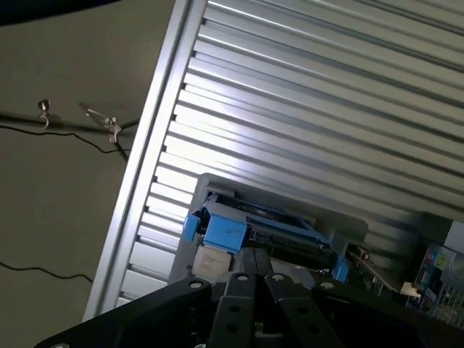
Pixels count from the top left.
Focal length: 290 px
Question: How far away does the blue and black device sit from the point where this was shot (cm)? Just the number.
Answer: 19.4

